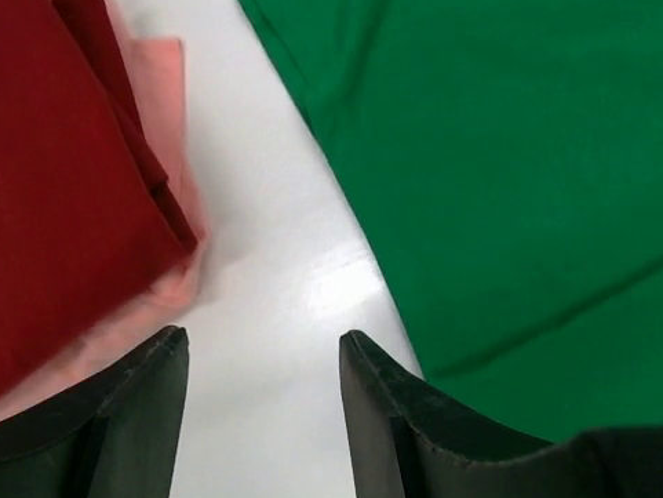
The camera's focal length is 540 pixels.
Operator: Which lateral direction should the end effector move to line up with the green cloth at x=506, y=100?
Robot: Right.
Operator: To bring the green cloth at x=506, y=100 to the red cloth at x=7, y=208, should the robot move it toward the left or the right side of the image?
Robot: Left.
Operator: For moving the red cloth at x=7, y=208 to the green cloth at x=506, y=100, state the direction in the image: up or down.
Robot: Up.
